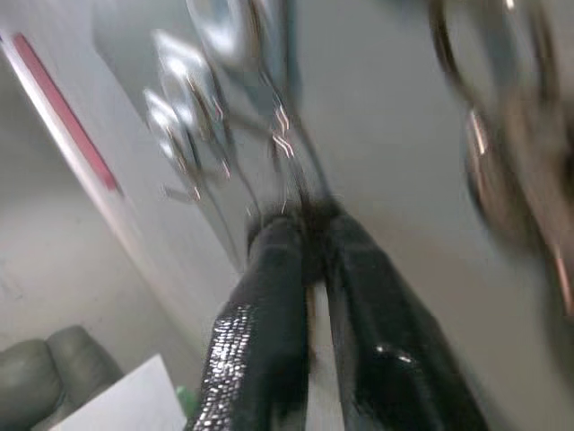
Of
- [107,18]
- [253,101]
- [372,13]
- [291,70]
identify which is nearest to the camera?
[372,13]

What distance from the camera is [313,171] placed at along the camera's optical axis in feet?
0.357

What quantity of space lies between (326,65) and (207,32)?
4.9 cm

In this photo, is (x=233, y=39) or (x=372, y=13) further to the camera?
(x=233, y=39)

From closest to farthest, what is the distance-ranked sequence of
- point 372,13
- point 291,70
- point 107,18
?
point 372,13, point 291,70, point 107,18

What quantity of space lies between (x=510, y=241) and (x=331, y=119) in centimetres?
4.9

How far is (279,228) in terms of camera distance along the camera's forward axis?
0.092 m

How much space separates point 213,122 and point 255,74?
0.051 metres

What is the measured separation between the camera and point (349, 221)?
0.092 metres

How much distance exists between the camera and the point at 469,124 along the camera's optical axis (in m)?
0.060

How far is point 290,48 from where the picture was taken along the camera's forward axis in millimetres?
90

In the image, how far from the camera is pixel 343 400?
66 millimetres

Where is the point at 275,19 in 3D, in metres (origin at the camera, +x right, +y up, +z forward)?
(-0.003, 0.047, 0.088)

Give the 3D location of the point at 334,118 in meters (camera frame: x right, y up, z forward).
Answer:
(0.011, 0.023, 0.090)

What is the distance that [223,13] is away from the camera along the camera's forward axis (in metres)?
0.099

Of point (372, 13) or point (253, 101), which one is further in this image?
point (253, 101)

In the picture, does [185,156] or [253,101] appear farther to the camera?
[185,156]

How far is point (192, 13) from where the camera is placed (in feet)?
0.378

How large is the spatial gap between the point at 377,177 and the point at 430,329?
37 millimetres

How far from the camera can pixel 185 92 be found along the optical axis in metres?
0.154

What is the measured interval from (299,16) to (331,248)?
5.4 cm

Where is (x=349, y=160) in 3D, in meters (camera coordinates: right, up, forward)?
(0.015, 0.013, 0.093)
